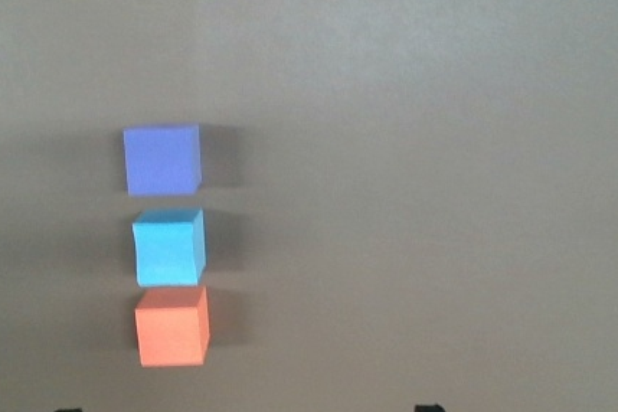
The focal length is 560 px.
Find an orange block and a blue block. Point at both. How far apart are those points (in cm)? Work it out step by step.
Orange block: at (173, 321), depth ≈ 54.6 cm
Blue block: at (166, 235), depth ≈ 52.4 cm
Gap in the image plane ≈ 8.6 cm
Depth gap = 54.6 − 52.4 = 2.2 cm
Total distance = √(gap in the image plane² + depth gap²) = √(8.6² + 2.2²) = 8.9 cm
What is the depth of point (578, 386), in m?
0.632
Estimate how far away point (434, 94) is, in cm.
54.6
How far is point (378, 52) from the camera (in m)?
0.536
